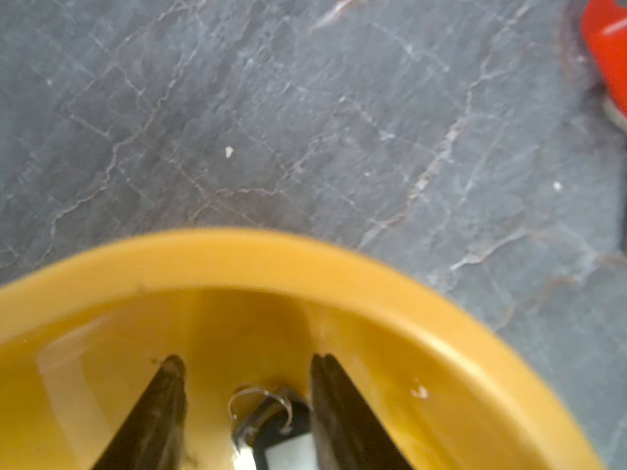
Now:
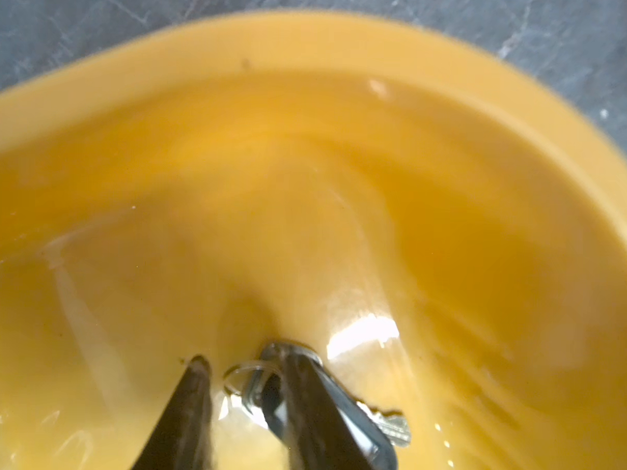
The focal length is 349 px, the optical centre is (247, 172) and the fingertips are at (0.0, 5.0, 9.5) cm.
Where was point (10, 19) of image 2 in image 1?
out of view
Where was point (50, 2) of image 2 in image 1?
[17, 125]
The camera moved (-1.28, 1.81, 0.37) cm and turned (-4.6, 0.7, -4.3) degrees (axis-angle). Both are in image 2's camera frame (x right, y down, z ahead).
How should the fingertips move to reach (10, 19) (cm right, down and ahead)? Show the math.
In image 1: out of view, so can't triangulate
Estimated depth ≈ 9.9 cm
Right of the camera ≈ -6.8 cm
Down from the camera ≈ -4.1 cm
From the fingertips = (right, down, depth) - fingertips = (-6.8, -4.1, 9.9) - (0.0, 5.0, 9.5) = (-6.8, -9.1, 0.4) cm
Between the fingers? no
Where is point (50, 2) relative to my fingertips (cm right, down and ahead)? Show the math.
In image 1: (17, 125)
Lens distortion: small, but non-square pixels can throw off triangulation
Estimated depth ≈ 9.8 cm
Right of the camera ≈ -5.6 cm
Down from the camera ≈ -4.5 cm
From the fingertips = (right, down, depth) - fingertips = (-5.6, -4.5, 9.8) - (0.0, 5.0, 9.5) = (-5.6, -9.5, 0.3) cm
Between the fingers? no
